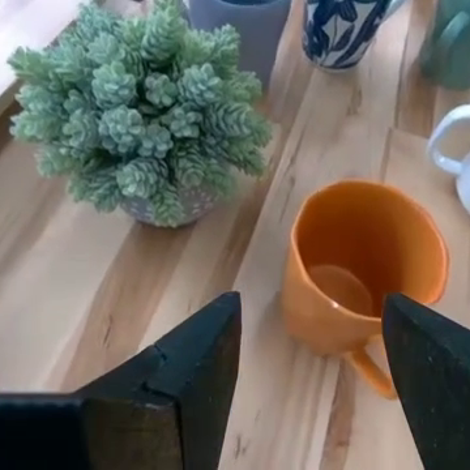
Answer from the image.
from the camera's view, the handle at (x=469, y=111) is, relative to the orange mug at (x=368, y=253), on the right.
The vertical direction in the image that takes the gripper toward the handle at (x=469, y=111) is up.
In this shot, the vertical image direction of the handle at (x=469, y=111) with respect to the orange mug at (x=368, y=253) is up.
